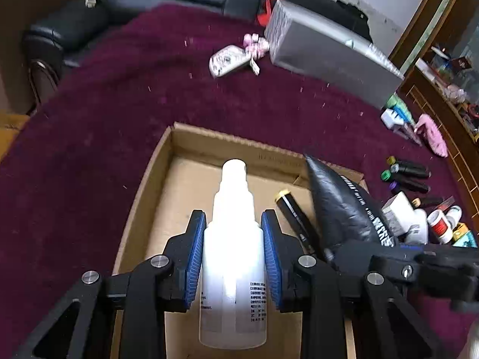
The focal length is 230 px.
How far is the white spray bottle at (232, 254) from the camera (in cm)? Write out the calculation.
Actual size ≈ 2.4 cm
Opposite edges: (202, 254), (264, 254)
Size in pixels = 264 - 202 = 62 px
Depth = focal length * actual size / size in pixels = 230 * 2.4 / 62 = 8.9 cm
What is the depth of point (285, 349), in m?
0.121
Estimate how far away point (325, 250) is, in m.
0.126
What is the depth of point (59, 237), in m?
0.124
